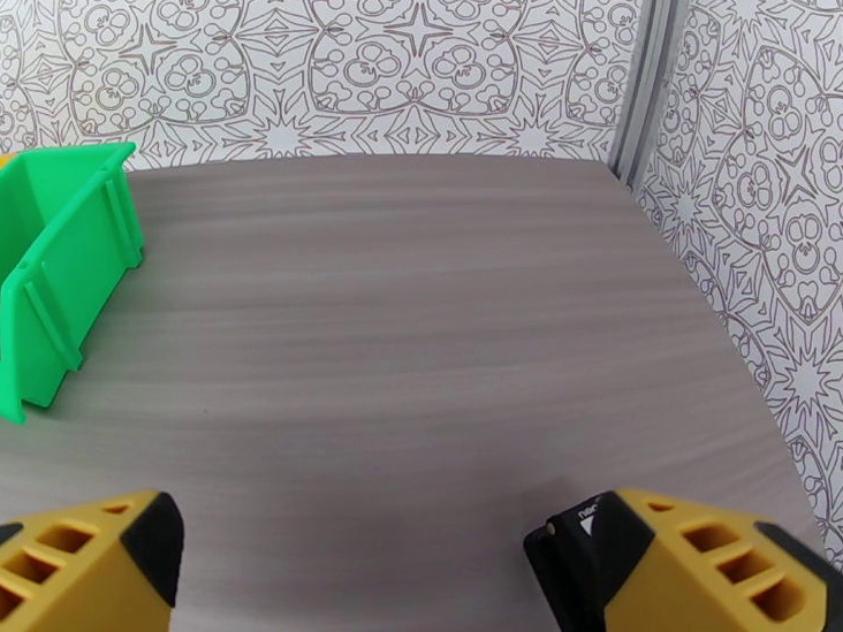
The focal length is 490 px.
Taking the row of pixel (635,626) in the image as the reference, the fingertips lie above it.
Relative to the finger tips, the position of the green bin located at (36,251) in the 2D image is higher.
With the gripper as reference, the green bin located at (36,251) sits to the left.
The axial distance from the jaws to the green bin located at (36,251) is 114 mm.
